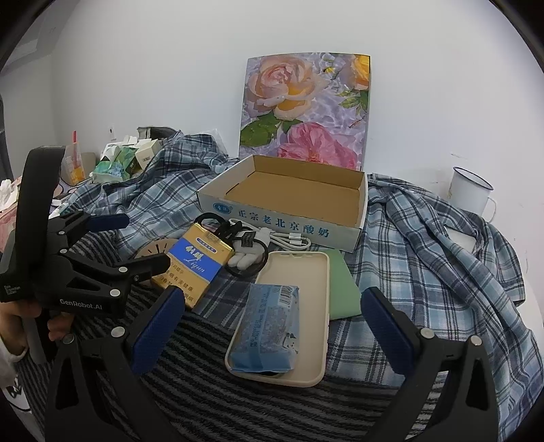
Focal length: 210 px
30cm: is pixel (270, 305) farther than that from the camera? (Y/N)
N.
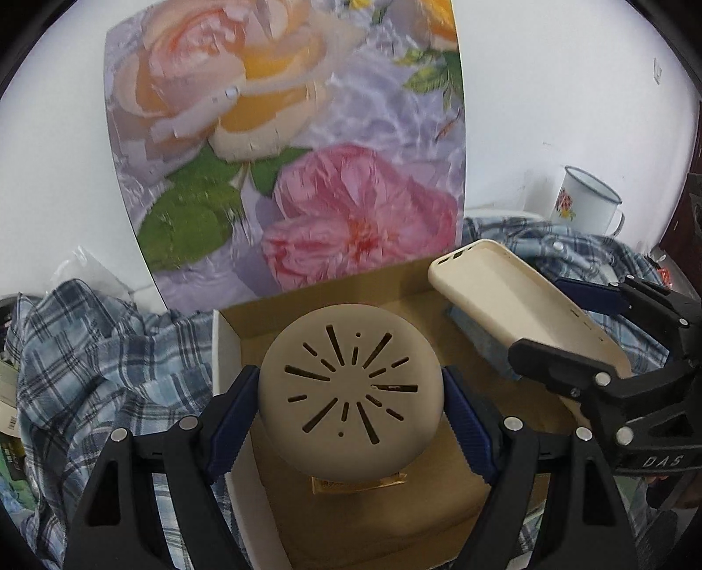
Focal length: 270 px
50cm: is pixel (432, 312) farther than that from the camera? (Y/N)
N.
